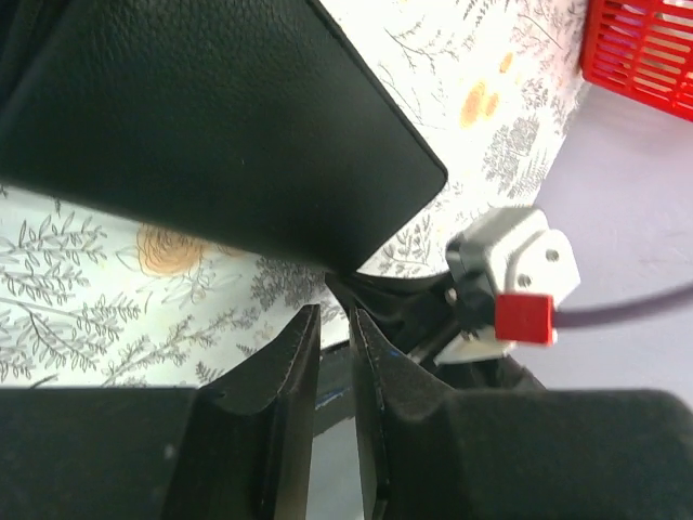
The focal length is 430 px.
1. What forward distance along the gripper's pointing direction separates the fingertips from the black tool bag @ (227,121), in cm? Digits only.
6.8
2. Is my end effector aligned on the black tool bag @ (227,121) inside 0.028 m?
no
